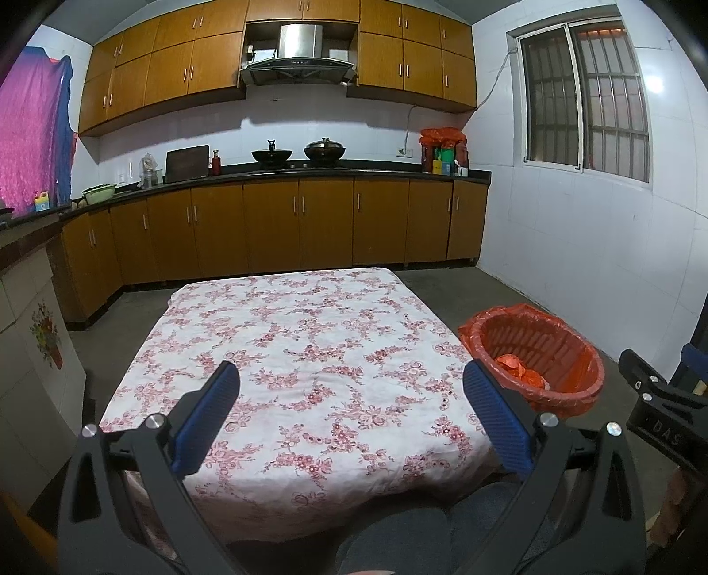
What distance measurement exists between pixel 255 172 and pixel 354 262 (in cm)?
98.1

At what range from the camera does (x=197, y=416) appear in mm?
72

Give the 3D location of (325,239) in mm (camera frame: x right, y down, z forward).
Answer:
(-185, -348, 1873)

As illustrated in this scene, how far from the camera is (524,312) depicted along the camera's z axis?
0.500 metres

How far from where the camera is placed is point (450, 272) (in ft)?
6.991

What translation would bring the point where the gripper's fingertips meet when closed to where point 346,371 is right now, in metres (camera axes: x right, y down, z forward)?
(-0.008, 0.078, 0.229)

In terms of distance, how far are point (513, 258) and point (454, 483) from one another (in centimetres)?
198.8

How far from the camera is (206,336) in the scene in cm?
41.6

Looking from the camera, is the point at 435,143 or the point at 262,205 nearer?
the point at 262,205

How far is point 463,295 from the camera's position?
174.7 centimetres

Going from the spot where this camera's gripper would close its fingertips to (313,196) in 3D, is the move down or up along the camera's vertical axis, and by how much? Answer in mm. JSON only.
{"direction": "up", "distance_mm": 654}

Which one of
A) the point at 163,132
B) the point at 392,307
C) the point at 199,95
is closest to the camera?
the point at 392,307

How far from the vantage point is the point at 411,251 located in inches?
81.16

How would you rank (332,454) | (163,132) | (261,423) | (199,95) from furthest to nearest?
(163,132), (199,95), (261,423), (332,454)

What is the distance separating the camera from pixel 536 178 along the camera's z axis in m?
1.459

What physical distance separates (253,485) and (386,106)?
2.633 meters

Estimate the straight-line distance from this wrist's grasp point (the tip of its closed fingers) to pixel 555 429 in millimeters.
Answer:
96

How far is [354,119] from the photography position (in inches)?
80.26

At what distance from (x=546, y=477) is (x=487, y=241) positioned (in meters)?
2.373

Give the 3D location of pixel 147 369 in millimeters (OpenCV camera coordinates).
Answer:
(-316, 124, 318)

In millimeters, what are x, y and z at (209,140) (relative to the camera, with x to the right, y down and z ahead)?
(-1215, -1258, 1820)

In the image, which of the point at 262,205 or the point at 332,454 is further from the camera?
the point at 262,205

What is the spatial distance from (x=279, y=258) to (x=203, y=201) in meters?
0.682

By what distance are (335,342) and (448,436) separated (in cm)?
22.8

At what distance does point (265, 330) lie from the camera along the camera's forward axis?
0.442m

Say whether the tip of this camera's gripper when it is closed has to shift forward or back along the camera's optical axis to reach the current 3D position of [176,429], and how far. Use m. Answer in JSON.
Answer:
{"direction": "back", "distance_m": 0.068}

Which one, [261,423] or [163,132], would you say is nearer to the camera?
[261,423]
